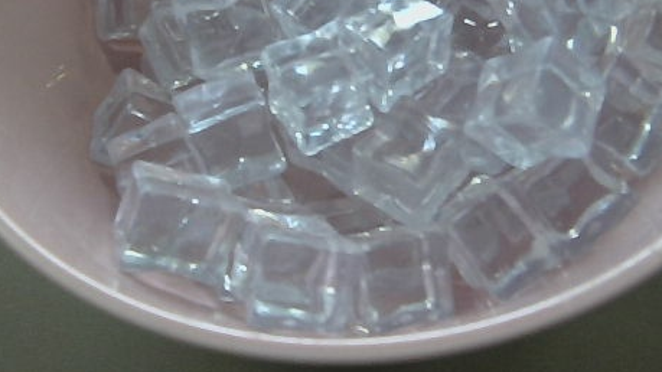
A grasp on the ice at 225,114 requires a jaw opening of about 0.8 in.
